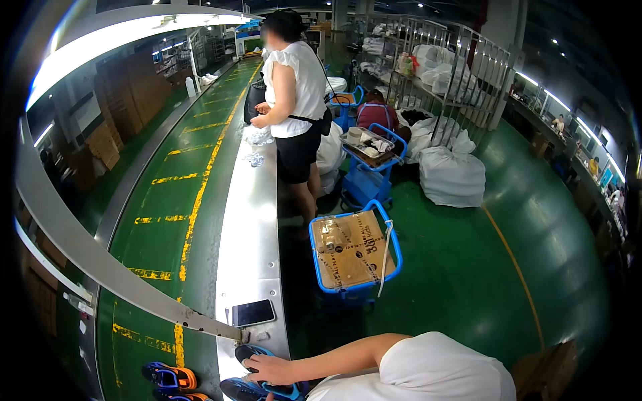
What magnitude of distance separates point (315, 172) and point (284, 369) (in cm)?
121.1

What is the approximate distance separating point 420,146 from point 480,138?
982 millimetres

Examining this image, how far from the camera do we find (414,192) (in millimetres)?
1937

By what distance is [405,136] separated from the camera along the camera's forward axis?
1.87 m

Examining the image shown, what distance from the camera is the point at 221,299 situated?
56.0cm

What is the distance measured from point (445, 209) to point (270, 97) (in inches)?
75.29

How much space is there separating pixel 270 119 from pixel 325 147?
0.70m

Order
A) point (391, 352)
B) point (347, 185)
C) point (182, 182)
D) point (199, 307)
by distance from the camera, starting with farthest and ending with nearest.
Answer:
point (347, 185)
point (182, 182)
point (199, 307)
point (391, 352)

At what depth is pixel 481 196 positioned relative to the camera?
1715 mm

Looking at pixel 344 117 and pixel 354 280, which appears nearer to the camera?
pixel 354 280

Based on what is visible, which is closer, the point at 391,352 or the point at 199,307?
the point at 391,352

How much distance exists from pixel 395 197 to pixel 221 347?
1.84 meters

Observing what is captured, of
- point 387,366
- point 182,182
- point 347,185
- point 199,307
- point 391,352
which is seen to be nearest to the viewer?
point 387,366

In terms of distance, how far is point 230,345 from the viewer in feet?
1.51

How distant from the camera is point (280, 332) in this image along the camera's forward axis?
510 mm

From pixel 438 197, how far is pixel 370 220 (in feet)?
3.88

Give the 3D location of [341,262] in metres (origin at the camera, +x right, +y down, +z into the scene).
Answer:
(0.057, 0.286, 0.830)

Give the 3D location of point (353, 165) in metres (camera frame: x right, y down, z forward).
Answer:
(0.219, -0.236, 1.703)

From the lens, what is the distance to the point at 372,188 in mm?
1573

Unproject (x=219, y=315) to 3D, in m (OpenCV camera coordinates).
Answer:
(-0.353, 0.397, 0.521)

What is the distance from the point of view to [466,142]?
1.51 metres

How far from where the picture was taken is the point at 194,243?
0.71 metres

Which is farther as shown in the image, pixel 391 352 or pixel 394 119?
pixel 394 119
